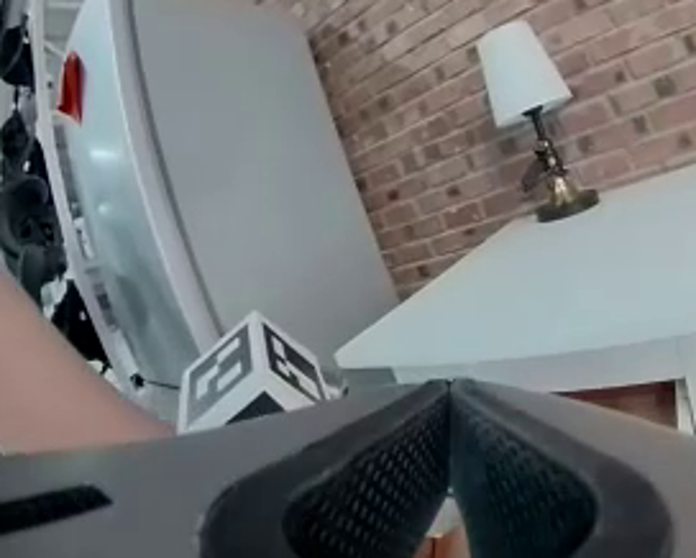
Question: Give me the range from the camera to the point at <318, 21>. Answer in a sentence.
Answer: The point at <318, 21> is at a depth of 103.2 cm.

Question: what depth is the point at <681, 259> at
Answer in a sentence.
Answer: In this image, the depth of the point at <681, 259> is roughly 27.3 cm.

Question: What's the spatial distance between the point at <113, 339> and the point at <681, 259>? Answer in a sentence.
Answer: Between the point at <113, 339> and the point at <681, 259>, the distance is 129.9 cm.

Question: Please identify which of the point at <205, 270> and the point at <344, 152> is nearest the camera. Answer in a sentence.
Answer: From the camera's viewpoint, the closer of the point at <205, 270> and the point at <344, 152> is the point at <205, 270>.

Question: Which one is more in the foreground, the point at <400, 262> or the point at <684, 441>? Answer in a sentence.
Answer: Comparing the point at <400, 262> with the point at <684, 441>, the nearer to the camera is the point at <684, 441>.

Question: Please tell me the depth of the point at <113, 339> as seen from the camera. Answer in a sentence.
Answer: The point at <113, 339> lies at roughly 111.2 cm from the camera.

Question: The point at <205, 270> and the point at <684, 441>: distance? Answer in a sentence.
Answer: The point at <684, 441> lies at a distance from the point at <205, 270> of about 75.8 cm.

